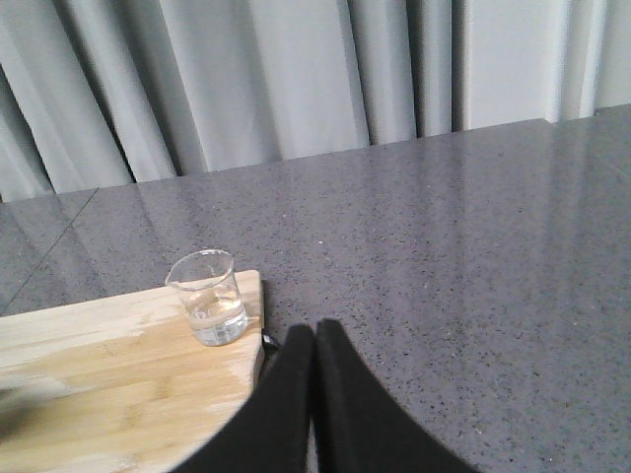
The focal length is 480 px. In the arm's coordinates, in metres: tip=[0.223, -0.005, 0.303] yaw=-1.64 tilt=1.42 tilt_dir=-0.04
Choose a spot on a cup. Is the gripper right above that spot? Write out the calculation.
Cup: at (202, 276)
Where the gripper would land: below the image
Offset right in the image ≈ -0.111 m
Offset up in the image ≈ 0.221 m
Image right, in the arm's axes = (cos(yaw), sin(yaw)) = (cos(-1.64), sin(-1.64)) = (-0.069, -0.998)
Image up, in the arm's axes = (-sin(yaw), cos(yaw)) = (0.998, -0.069)
Move = offset right * image right + offset up * image up = -0.111 * (-0.069, -0.998) + 0.221 * (0.998, -0.069) = (0.228, 0.096) m
New position = tip + move = (0.223, -0.005) + (0.228, 0.096) = (0.451, 0.091) m
Distance to move = sqrt(0.228^2 + 0.096^2) = 0.247 m
Lined up (within 0.02 m)? 0.247 >= 0.02, so no
